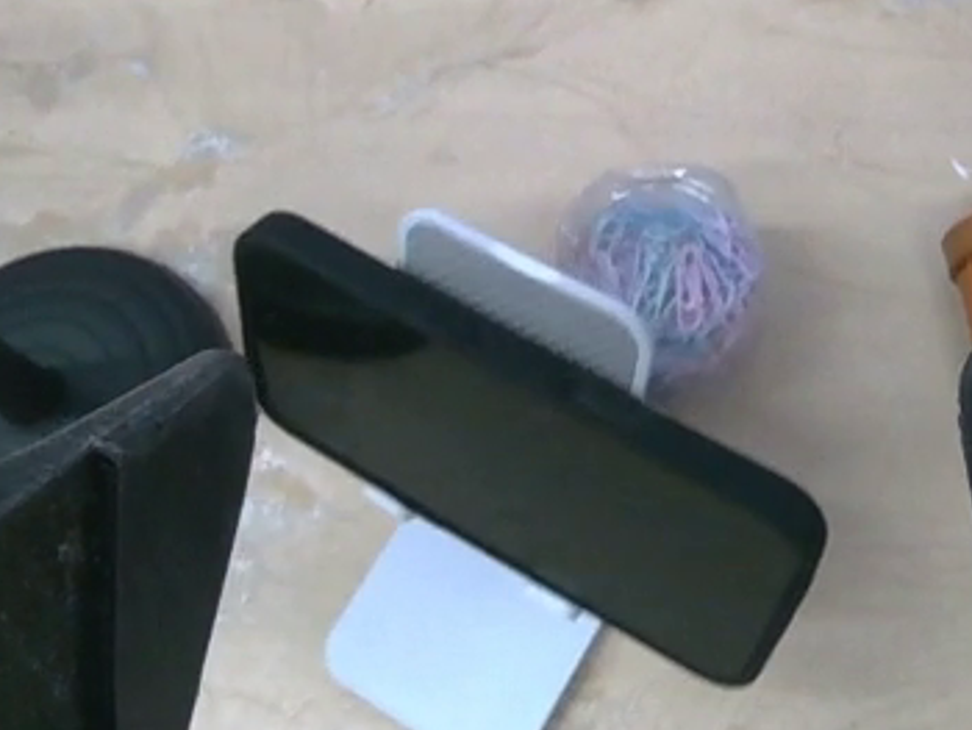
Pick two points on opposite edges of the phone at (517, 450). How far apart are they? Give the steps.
Real span ≈ 14.7 cm
Edge pixels: (239, 294), (796, 607)
Apparent span = √((796 - 239)² + (607 - 294)²) = 639 px
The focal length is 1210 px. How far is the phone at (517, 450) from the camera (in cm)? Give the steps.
Distance from the camera = focal length · real span / apparent span = 1210 · 14.7 / 639 = 27.8 cm
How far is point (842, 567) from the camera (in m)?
0.34
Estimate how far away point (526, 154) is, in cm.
41.3
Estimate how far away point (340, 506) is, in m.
0.36
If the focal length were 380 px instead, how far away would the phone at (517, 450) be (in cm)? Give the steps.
Distance from the camera = focal length · real span / apparent span = 380 · 14.7 / 639 = 8.7 cm
